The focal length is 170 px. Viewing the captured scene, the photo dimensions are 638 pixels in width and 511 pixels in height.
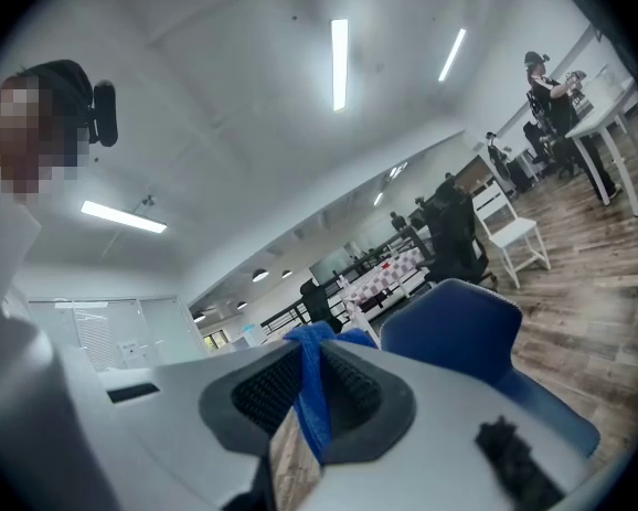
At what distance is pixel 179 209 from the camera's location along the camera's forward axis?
259.7 centimetres

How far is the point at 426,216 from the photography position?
2.272 m

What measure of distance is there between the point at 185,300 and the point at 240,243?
177.3 cm

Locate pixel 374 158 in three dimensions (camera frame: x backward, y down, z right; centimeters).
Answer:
(-306.1, -200.1, 115.6)

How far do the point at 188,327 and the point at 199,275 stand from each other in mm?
1084

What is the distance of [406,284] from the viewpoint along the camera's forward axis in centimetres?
272.5

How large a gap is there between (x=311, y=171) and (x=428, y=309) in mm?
3258

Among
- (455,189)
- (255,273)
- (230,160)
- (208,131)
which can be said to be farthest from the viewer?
(255,273)

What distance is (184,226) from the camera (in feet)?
9.916

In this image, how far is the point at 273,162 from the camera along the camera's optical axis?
314.8 centimetres

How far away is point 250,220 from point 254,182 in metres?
0.820

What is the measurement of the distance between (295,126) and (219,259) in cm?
299.0

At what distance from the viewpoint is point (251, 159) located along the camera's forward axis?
9.214ft

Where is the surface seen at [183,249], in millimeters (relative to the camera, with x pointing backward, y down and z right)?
(-3047, -131, -2992)

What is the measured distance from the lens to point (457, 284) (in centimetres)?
41.4

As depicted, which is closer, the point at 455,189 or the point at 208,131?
the point at 455,189

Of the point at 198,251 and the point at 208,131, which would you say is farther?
the point at 198,251

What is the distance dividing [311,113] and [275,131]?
0.785 meters

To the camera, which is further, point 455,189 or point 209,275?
point 209,275

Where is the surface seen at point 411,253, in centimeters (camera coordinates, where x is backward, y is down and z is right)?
(-172.6, -2.6, 103.0)

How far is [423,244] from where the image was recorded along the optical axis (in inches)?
107.32

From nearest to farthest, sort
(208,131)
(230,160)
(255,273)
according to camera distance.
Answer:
(208,131) < (230,160) < (255,273)

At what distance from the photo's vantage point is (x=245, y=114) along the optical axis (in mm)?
2000
